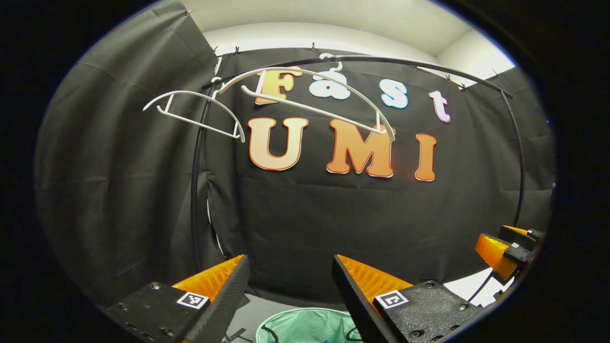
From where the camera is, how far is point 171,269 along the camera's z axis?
0.512 m

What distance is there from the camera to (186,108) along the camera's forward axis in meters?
0.701

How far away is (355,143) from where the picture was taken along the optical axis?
856mm

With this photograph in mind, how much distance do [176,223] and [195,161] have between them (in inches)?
19.60

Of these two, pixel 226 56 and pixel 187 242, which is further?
pixel 226 56

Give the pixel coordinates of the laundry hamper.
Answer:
(305,331)

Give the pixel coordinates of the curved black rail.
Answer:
(414, 63)

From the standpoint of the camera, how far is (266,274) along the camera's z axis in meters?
0.909

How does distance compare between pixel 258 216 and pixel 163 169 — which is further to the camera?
pixel 258 216

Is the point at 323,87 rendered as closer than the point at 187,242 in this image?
No

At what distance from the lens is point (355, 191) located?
844mm

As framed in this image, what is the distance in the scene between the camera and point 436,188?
31.58 inches

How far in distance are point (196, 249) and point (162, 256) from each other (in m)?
0.389

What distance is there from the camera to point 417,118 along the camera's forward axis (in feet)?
2.841

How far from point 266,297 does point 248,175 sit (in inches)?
39.01

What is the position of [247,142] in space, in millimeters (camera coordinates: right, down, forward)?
(-317, -184, 914)

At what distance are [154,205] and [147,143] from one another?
0.295 m

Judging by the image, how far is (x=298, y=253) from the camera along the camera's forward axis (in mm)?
876

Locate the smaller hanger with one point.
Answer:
(195, 110)

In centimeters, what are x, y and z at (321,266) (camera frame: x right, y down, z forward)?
(10.3, 60.6, 85.7)
